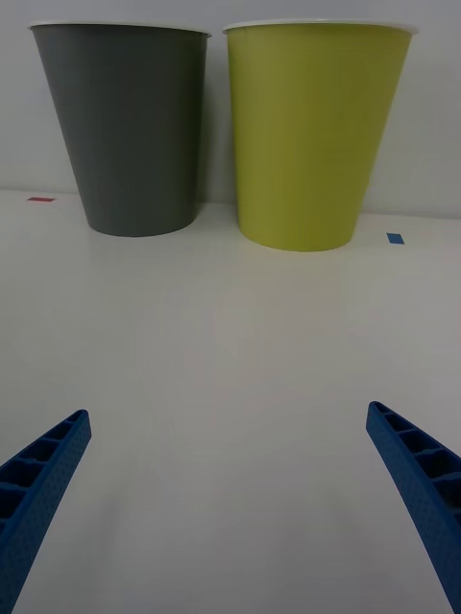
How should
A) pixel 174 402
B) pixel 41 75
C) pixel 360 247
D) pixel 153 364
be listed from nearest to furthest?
1. pixel 174 402
2. pixel 153 364
3. pixel 360 247
4. pixel 41 75

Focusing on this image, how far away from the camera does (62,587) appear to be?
165 mm

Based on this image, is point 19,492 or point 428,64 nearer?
point 19,492

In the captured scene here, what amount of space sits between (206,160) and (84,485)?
50.9cm

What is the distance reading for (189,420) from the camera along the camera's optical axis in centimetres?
24.5

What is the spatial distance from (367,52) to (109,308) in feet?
1.115

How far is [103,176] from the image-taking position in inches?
17.81

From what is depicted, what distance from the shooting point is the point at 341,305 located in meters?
0.367

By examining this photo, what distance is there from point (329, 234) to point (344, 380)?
0.238 m

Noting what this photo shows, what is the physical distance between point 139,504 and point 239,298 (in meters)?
0.218

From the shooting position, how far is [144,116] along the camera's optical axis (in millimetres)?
416

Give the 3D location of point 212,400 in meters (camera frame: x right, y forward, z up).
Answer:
(-0.011, 0.260, -0.064)

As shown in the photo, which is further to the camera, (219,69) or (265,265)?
(219,69)

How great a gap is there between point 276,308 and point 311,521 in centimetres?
20.1

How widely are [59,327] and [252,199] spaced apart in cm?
27.0

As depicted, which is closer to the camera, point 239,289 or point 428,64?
point 239,289

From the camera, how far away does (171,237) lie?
504 millimetres

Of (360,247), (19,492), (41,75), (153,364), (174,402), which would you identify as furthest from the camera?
(41,75)

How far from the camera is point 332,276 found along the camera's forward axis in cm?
41.5

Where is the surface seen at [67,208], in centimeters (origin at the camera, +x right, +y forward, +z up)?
(-25.6, 59.4, 15.7)

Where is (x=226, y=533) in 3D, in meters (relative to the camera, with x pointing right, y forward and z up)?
(-0.001, 0.185, -0.112)

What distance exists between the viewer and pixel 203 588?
0.166m

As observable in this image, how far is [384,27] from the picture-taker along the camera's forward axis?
339 mm
